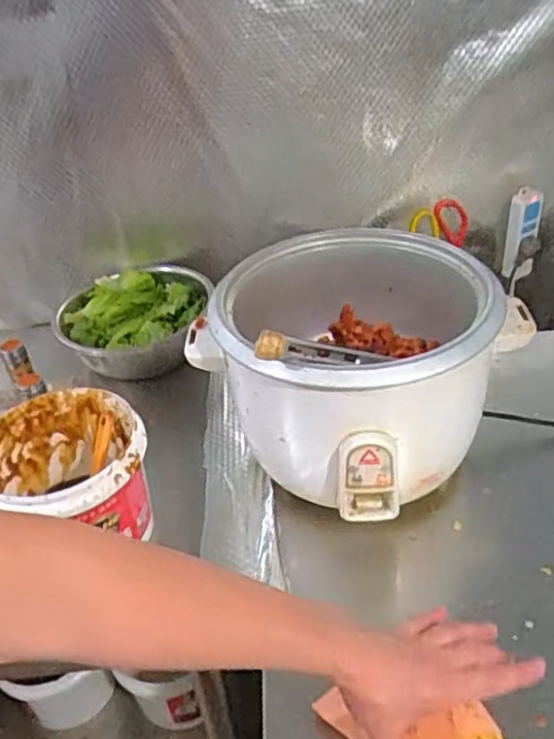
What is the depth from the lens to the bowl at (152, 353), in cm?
109.1
